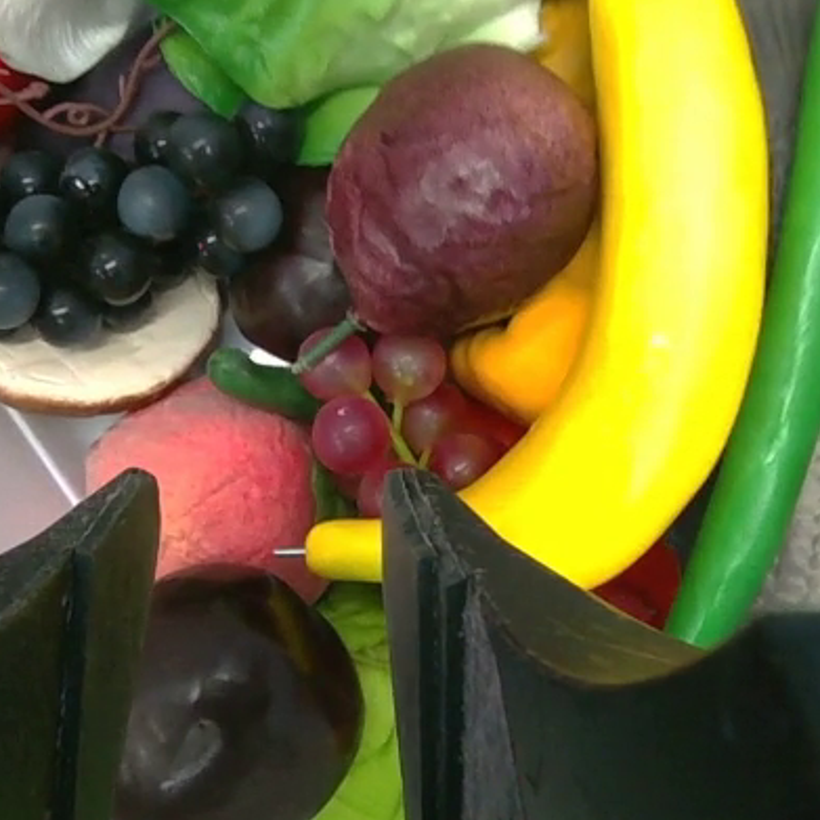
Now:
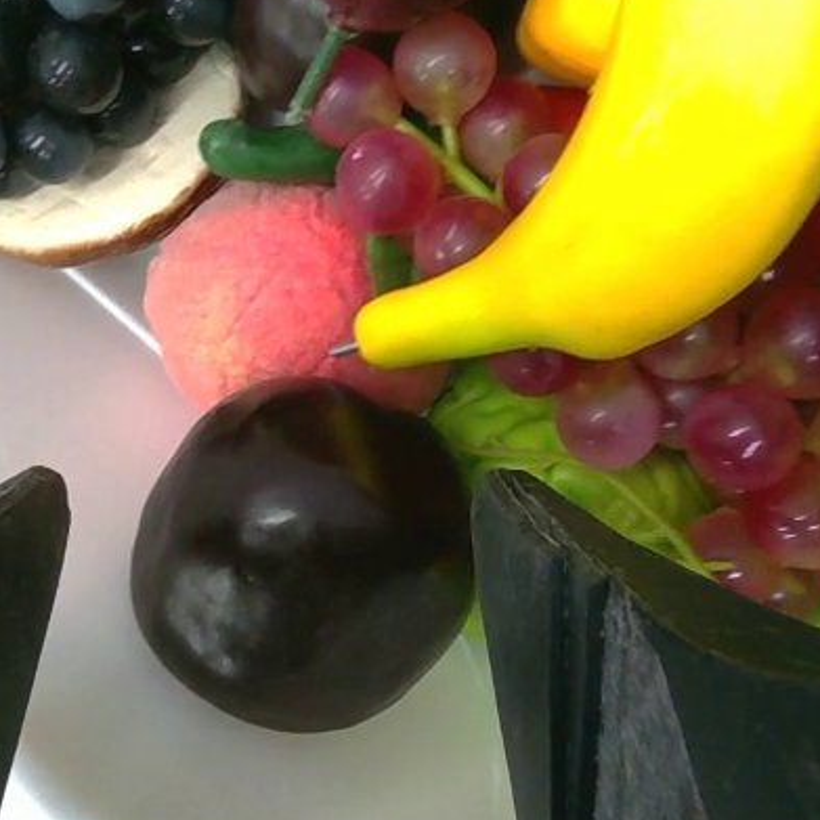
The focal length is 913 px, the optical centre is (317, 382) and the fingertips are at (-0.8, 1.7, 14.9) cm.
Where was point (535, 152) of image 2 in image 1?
[462, 445]
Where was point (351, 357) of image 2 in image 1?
[292, 560]
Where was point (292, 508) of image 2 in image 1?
[243, 671]
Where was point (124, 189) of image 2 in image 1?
[108, 367]
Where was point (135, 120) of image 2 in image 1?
[135, 315]
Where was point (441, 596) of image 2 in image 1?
[333, 763]
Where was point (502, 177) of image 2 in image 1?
[428, 453]
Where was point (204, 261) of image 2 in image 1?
[178, 449]
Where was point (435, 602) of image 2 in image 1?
[328, 768]
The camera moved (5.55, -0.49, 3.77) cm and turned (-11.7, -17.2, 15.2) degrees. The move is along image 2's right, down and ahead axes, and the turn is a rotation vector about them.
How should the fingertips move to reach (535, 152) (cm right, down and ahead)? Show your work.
Same point in image 1: (462, 445)
Lens distortion: small
Without the rotation = (462, 445) rotated by (11.7, 17.2, -15.2) degrees = (755, 171)
Disparity in x = 755 - 535 = 220 px
Pixels from centre = 755 - 317 = 438 px
Depth = (focal length * move right - pixels from centre * move ahead) / disparity = (913 * 5.55 - 438 * 3.77) / 220 = (5067.15 - 1651.26) / 220 = 3415.89 / 220 = 15.5 cm
Right of the camera = (x - centre x) * depth / focal length = (535 - 317) * 15.5 / 913 = 3.7 cm
Down from the camera = (y - centre y) * depth / focal length = (152 - 382) * 15.5 / 913 = -3.9 cm
From the fingertips = (right, down, depth) - fingertips = (3.7, -3.9, 15.5) - (-0.8, 1.7, 14.9) = (4.5, -5.6, 0.6) cm
Is that point where the fingertips would close? no
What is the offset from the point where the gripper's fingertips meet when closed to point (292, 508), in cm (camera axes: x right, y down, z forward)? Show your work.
Same point in image 1: (243, 671)
Lens distortion: small
Without the rotation = (243, 671) rotated by (11.7, 17.2, -15.2) degrees = (570, 455)
Disparity in x = 570 - 292 = 278 px
Pixels from centre = 570 - 317 = 253 px
Depth = (focal length * move right - pixels from centre * move ahead) / disparity = (913 * 5.55 - 253 * 3.77) / 278 = (5067.15 - 953.81) / 278 = 4113.34 / 278 = 14.8 cm
Right of the camera = (x - centre x) * depth / focal length = (292 - 317) * 14.8 / 913 = -0.4 cm
Down from the camera = (y - centre y) * depth / focal length = (508 - 382) * 14.8 / 913 = 2.0 cm
From the fingertips = (right, down, depth) - fingertips = (-0.4, 2.0, 14.8) - (-0.8, 1.7, 14.9) = (0.4, 0.3, -0.1) cm
Is that point where the fingertips would close? yes
